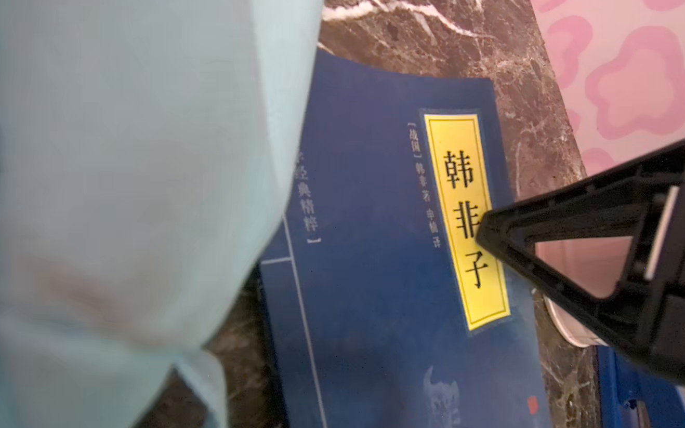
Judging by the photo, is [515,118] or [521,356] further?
[515,118]

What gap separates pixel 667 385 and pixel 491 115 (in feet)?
0.635

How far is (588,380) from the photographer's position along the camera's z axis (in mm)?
211

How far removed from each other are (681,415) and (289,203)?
0.848 ft

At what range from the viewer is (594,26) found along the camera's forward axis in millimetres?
335

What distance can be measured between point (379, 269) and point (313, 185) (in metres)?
0.035

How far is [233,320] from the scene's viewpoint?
99mm

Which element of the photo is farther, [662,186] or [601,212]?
[601,212]

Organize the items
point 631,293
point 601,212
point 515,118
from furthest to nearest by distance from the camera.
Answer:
point 515,118, point 601,212, point 631,293

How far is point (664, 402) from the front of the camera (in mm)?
192

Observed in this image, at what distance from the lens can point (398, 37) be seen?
182 mm

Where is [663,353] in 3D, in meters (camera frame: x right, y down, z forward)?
(0.092, 0.037, 0.089)

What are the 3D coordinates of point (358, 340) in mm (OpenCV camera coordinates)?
(5, 39, 110)

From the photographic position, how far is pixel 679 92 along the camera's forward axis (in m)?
0.295

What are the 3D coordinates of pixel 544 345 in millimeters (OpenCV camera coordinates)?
(119, 73, 190)

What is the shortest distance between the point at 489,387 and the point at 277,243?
4.32 inches

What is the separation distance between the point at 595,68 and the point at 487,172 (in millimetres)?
272

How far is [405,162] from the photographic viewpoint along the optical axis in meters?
0.141

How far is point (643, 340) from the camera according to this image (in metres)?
0.095

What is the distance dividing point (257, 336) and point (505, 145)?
0.193m

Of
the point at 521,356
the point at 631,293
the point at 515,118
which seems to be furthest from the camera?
the point at 515,118

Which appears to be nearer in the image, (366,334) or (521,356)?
(366,334)

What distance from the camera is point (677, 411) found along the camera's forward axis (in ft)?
0.607
